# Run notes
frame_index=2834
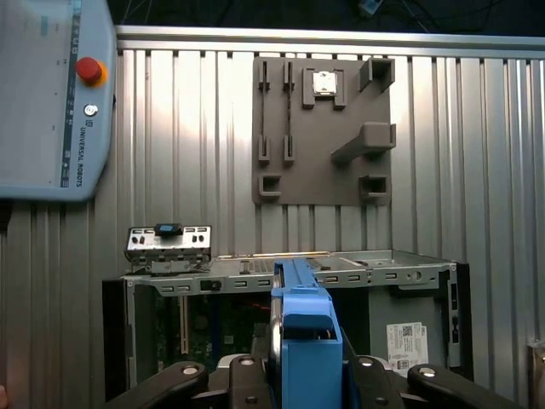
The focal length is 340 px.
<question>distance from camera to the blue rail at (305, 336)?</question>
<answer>Approximately 11.5 centimetres.</answer>
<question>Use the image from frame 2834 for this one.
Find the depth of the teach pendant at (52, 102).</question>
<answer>Looks like 44.7 centimetres.</answer>
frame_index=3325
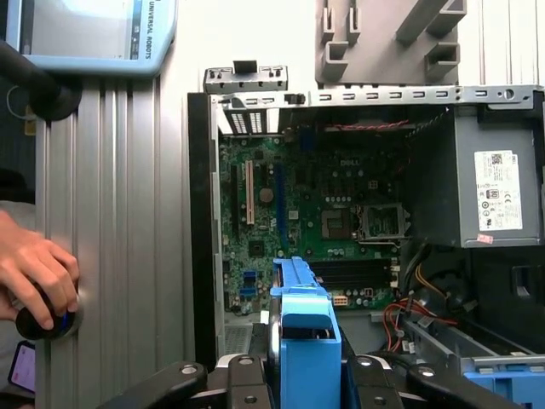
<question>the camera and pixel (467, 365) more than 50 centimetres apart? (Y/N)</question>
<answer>N</answer>
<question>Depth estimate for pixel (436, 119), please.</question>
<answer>It's about 36.4 centimetres away.</answer>
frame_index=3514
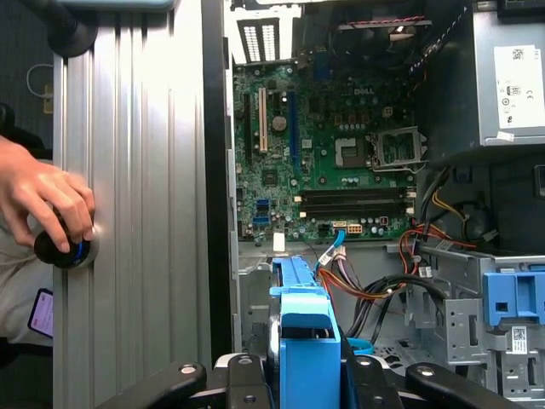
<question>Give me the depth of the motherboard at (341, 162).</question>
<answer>The camera is 45.6 centimetres from the motherboard at (341, 162).</answer>
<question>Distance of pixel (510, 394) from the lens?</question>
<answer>Maybe 30.7 centimetres.</answer>
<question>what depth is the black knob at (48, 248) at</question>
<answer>About 43.5 centimetres.</answer>
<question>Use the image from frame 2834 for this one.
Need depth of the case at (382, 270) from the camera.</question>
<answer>Maybe 33.1 centimetres.</answer>
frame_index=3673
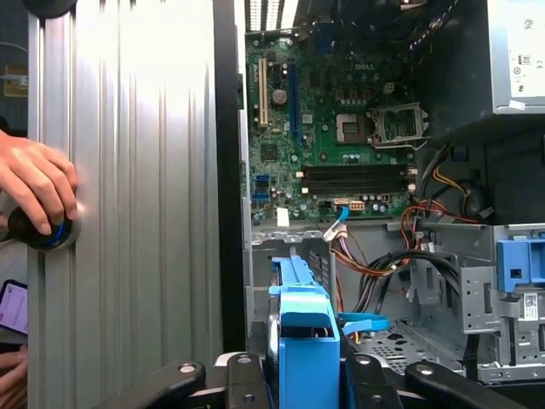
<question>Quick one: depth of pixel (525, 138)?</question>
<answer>Depth: 39.8 centimetres.</answer>
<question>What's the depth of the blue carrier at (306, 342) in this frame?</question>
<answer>Its depth is about 11.2 centimetres.</answer>
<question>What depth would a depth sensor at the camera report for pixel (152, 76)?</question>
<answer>That's 45.9 centimetres.</answer>
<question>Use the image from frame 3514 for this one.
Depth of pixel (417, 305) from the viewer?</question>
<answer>About 40.9 centimetres.</answer>
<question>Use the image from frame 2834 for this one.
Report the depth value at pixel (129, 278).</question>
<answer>32.5 centimetres.</answer>
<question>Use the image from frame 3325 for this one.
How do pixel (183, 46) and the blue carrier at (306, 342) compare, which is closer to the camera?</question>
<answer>It looks like the blue carrier at (306, 342) is nearer.</answer>
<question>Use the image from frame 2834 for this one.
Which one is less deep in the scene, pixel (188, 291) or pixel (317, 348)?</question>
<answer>I'd say pixel (317, 348).</answer>
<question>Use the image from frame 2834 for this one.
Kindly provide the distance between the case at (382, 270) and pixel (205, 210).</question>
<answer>It comes to 26.6 centimetres.</answer>
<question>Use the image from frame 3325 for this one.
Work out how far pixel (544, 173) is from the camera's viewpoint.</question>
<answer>About 31.9 centimetres.</answer>
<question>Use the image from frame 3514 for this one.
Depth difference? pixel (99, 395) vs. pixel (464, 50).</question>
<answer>It's 14.2 centimetres deeper.</answer>
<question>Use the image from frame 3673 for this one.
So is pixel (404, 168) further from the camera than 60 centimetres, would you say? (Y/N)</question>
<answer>N</answer>
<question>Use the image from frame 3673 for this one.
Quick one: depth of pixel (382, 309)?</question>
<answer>About 46.4 centimetres from the camera.</answer>
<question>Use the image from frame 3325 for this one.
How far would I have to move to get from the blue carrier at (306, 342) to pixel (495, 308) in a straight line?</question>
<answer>About 42.3 centimetres apart.</answer>
